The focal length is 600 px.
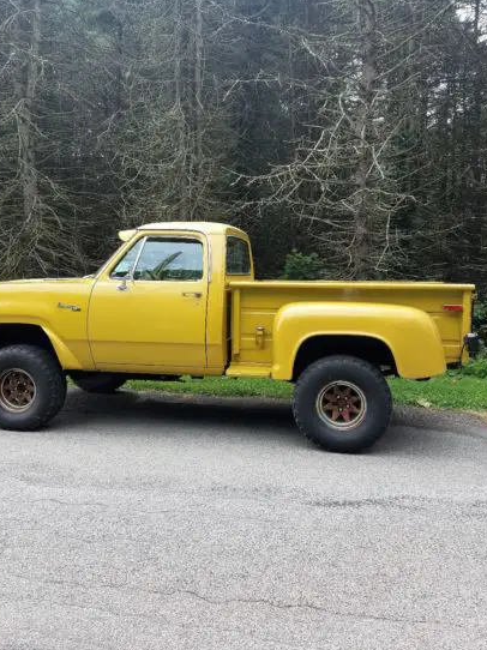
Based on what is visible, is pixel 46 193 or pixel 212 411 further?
pixel 46 193

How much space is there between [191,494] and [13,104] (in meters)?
14.2

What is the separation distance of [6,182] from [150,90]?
4565 millimetres

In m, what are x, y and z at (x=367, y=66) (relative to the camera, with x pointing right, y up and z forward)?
(2.26, 4.70, 10.92)

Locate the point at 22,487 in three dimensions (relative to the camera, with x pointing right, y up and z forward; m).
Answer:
(-1.62, -1.19, 4.41)

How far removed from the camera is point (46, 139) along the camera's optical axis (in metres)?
16.3

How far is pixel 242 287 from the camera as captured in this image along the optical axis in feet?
18.6

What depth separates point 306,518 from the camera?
3936mm

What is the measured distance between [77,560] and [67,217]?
14775 mm

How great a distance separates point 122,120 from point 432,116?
934 centimetres

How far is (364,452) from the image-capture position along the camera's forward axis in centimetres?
545

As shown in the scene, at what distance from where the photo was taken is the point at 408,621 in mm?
2814

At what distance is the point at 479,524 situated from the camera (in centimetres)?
390

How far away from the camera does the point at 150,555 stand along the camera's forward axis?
339 cm

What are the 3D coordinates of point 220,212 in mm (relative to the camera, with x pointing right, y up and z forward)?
(-599, 2865, 15346)

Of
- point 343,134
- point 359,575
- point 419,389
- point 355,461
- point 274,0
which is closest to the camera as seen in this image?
point 359,575

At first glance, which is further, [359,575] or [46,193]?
[46,193]

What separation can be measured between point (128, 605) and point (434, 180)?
15.1 m

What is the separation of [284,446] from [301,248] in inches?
562

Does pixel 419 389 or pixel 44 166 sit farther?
pixel 44 166

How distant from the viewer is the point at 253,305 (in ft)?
18.8

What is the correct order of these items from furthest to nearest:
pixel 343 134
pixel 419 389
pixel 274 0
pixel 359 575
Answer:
pixel 274 0
pixel 343 134
pixel 419 389
pixel 359 575

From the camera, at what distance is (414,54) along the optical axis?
11138 millimetres
